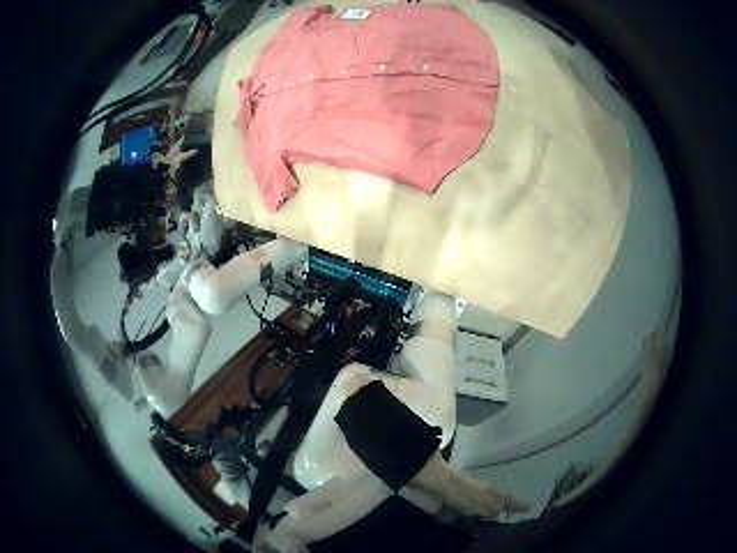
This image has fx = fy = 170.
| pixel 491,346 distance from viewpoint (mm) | 1021 |
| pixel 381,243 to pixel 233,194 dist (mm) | 551 |
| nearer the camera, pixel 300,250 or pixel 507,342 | pixel 300,250 |
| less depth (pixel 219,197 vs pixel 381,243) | pixel 381,243 |
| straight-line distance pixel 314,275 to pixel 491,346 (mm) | 1309 |
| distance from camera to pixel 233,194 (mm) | 488 |
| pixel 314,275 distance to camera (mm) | 559 |
